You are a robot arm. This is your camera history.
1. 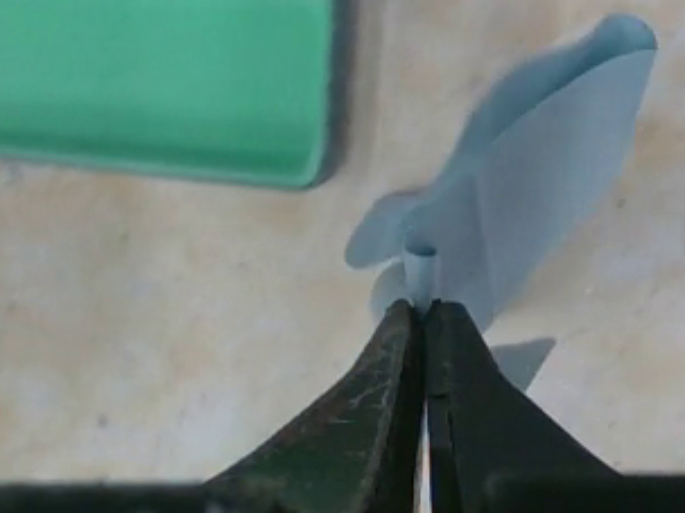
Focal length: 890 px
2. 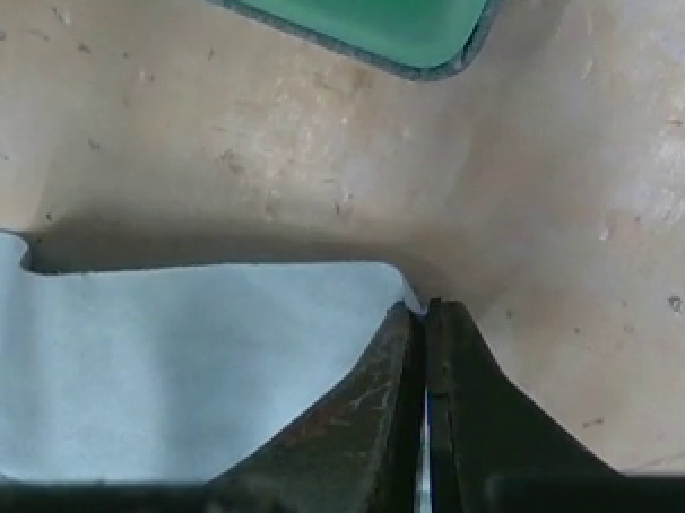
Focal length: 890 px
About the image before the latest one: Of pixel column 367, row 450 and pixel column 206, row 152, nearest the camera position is pixel column 367, row 450.
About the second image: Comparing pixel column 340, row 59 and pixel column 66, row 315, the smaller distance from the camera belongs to pixel column 340, row 59.
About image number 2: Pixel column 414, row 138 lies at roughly fourteen centimetres from the camera.
